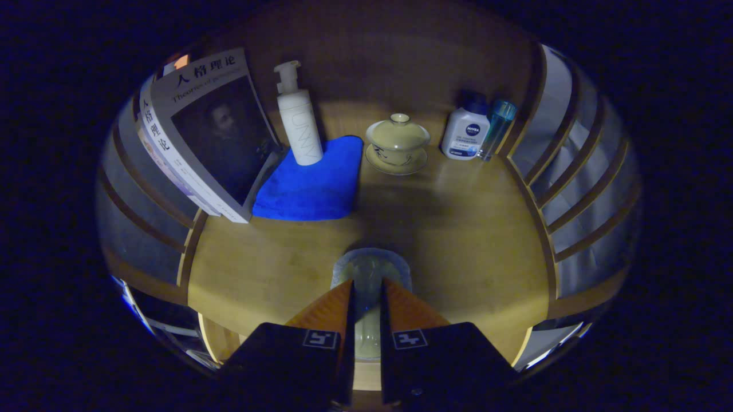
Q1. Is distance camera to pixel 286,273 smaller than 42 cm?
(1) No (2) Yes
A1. (2)

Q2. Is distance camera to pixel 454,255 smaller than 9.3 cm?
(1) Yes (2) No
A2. (2)

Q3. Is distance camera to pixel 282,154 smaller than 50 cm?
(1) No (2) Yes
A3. (2)

